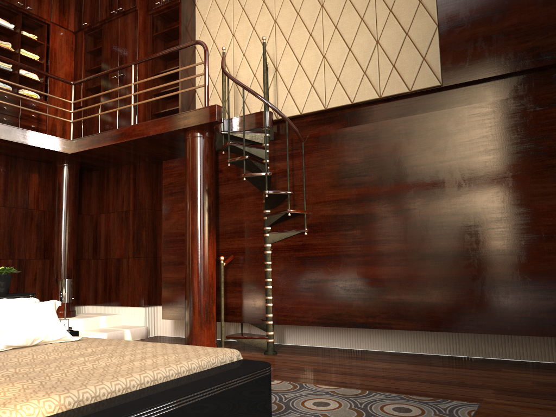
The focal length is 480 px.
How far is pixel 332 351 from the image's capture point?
15.3ft

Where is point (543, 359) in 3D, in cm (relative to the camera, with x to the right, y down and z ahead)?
(215, 122, 391)

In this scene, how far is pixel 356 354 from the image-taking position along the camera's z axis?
443cm

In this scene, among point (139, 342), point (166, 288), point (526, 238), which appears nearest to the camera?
point (139, 342)

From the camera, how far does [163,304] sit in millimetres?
5333

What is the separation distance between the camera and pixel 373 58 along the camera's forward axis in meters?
4.91

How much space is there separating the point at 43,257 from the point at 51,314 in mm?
3400

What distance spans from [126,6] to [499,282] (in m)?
5.51

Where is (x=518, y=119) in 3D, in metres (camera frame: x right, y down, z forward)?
(1.82, -0.68, 3.65)

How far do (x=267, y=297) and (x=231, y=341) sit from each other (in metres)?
1.12

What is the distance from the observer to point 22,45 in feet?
21.2

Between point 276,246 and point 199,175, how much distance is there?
1.04 meters

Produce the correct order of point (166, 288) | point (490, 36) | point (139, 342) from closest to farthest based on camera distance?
point (139, 342)
point (490, 36)
point (166, 288)

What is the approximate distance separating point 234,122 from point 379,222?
6.08 feet

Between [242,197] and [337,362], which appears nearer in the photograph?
[337,362]

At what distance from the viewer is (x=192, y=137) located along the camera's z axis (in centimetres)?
482

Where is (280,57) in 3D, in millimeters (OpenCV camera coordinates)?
(34, -1728, 5521)

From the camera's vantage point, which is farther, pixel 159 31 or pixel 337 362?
pixel 159 31

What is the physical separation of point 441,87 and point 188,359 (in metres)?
3.54

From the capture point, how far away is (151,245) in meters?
6.11

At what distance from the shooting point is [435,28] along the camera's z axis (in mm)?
4618

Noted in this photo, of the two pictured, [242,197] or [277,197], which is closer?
[277,197]

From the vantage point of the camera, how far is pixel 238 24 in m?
5.89
